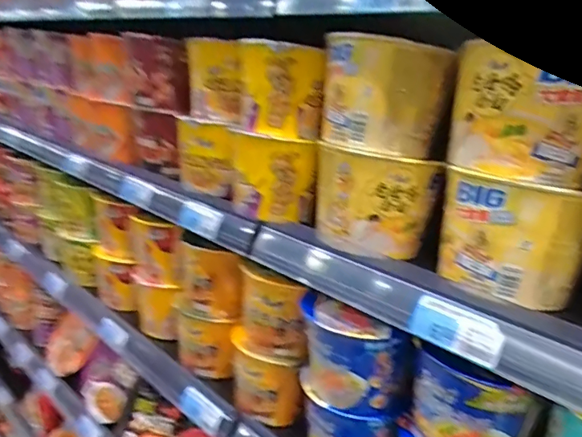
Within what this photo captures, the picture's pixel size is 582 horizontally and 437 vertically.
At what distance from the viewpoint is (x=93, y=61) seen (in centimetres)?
83.3

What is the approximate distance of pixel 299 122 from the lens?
1.874 ft

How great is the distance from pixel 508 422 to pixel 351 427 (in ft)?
0.572

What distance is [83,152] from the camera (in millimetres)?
949

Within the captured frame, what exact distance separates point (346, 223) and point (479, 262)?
13.5 cm

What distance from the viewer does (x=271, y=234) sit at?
1.903 feet

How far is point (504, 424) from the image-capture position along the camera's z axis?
44.1cm

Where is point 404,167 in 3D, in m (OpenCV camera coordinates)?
(0.110, -0.049, 0.474)

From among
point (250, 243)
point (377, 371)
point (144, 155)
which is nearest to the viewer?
point (377, 371)

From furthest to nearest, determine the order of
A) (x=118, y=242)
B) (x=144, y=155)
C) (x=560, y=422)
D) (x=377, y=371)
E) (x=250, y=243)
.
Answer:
1. (x=118, y=242)
2. (x=144, y=155)
3. (x=250, y=243)
4. (x=377, y=371)
5. (x=560, y=422)

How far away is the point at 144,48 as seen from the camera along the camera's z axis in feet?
2.228

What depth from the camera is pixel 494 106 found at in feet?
1.315

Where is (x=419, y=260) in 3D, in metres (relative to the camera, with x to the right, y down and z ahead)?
(0.140, 0.046, 0.532)

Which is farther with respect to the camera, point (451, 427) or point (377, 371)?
point (377, 371)

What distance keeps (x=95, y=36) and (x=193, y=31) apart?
0.797 feet

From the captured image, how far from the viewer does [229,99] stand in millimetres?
670

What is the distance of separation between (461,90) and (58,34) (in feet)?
2.549

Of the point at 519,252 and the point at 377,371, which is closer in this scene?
the point at 519,252

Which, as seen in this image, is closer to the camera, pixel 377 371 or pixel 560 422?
pixel 560 422

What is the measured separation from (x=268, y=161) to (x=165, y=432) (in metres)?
0.559

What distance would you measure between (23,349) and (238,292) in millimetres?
898

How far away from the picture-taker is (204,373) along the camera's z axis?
735 millimetres

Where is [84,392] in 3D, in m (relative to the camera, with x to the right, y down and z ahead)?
(-0.438, 0.369, 1.036)
